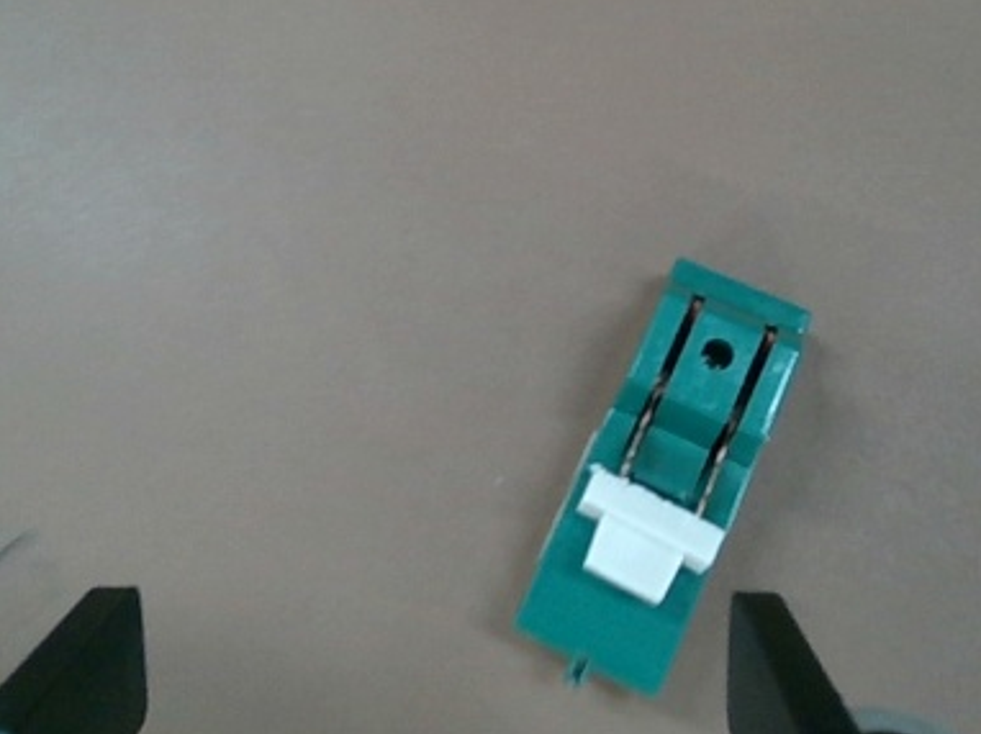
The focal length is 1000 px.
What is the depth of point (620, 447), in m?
0.276
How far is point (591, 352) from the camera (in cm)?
31.9
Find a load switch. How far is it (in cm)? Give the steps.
Location: (663, 478)
Edge pixels: (583, 449), (734, 514)
Size in the image = √((734 - 583)² + (514 - 449)²) = 164 px
Actual size ≈ 4.4 cm
Depth = focal length · actual size / size in the image = 1000 · 4.4 / 164 = 26.8 cm
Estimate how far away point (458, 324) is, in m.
0.325
